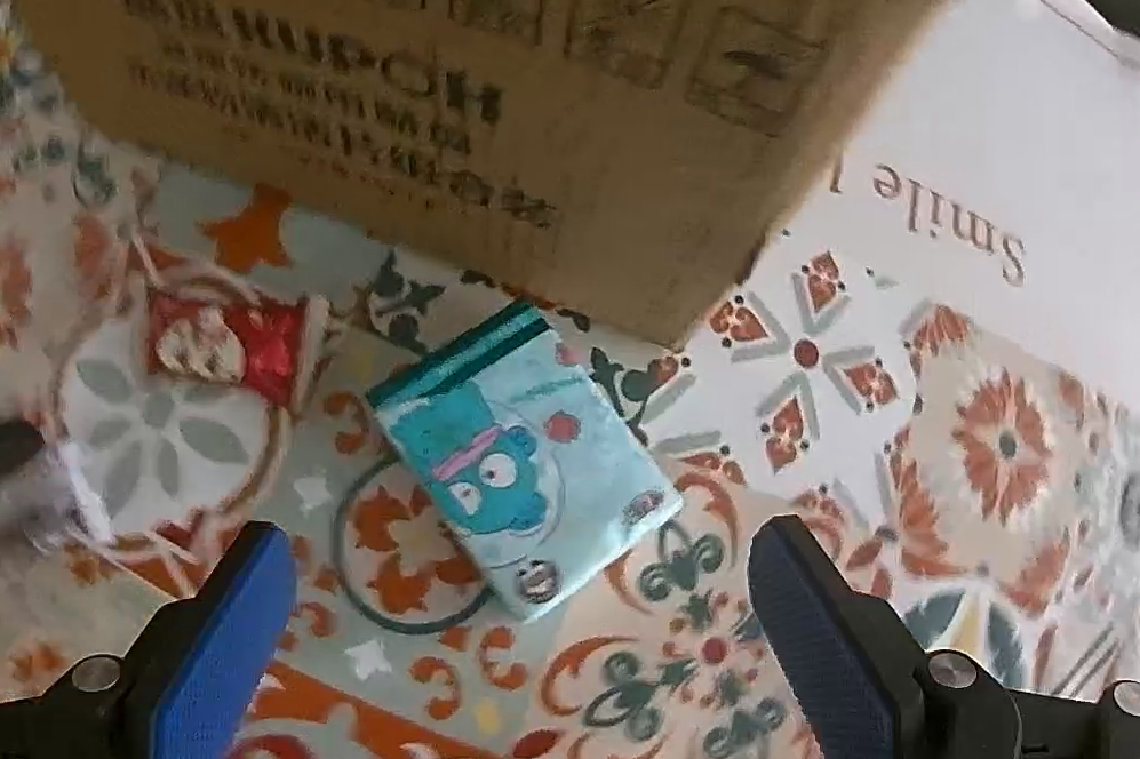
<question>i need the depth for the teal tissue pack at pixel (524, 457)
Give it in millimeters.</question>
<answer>175mm</answer>
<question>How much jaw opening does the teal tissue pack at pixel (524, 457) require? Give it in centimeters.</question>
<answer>5.1cm</answer>
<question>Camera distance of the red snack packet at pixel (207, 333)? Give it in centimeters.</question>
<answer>19.1cm</answer>
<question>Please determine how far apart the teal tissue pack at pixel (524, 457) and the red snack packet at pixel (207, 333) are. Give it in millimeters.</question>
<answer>98mm</answer>
